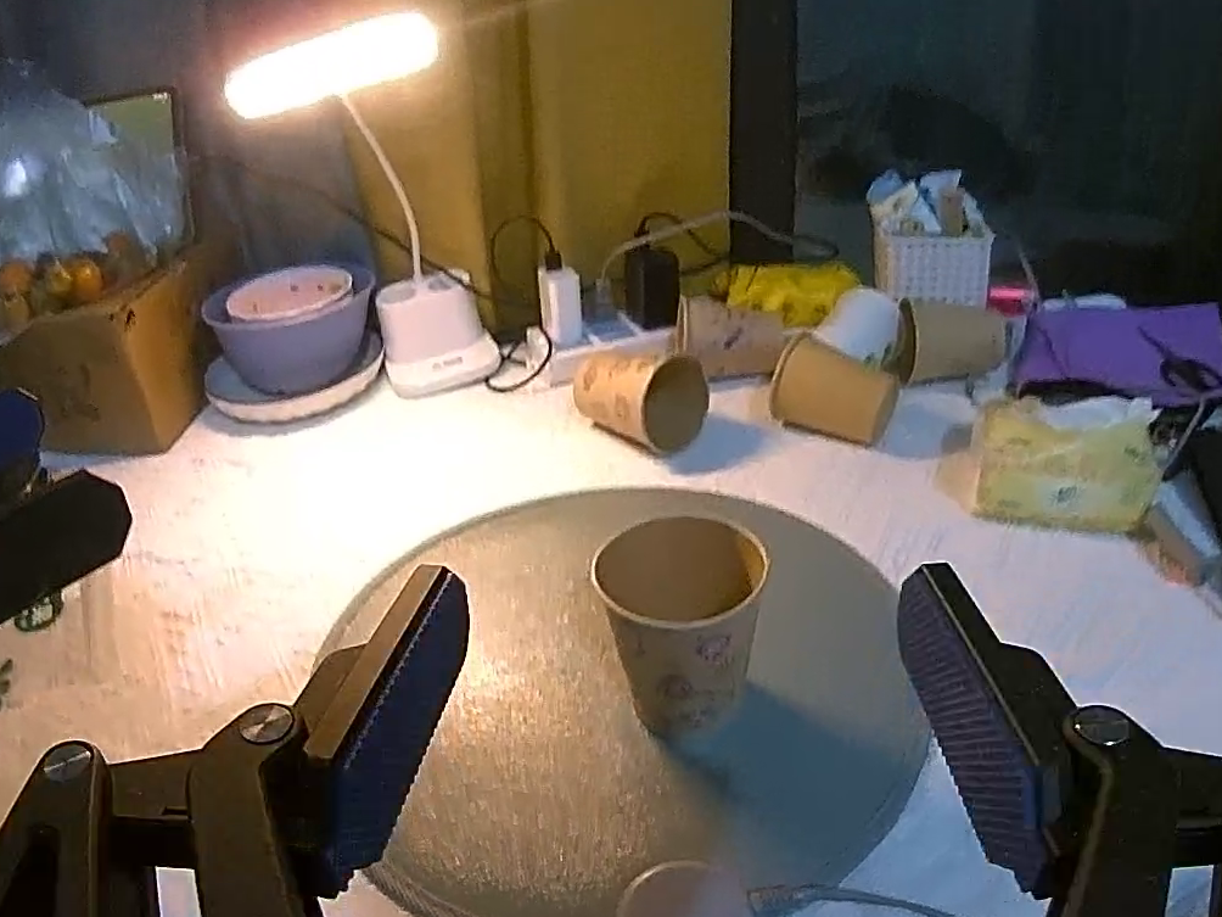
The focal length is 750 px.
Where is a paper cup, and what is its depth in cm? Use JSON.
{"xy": [648, 398], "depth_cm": 52.7}
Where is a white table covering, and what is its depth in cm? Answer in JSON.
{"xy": [256, 531], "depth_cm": 44.0}
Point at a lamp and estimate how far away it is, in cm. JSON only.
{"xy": [438, 344], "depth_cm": 64.5}
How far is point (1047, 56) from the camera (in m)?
0.78
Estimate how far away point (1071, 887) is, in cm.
5.2
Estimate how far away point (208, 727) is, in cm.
29.4
